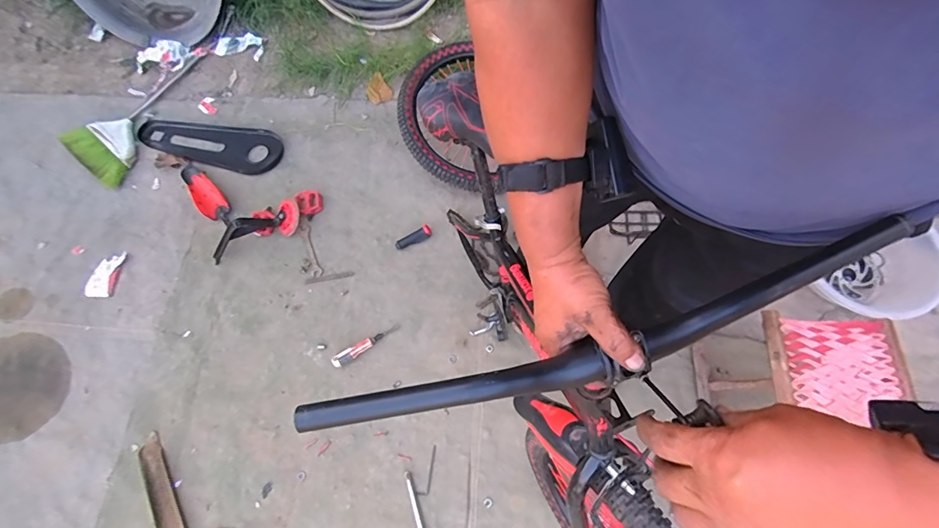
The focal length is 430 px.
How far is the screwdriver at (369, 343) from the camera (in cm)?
116.4
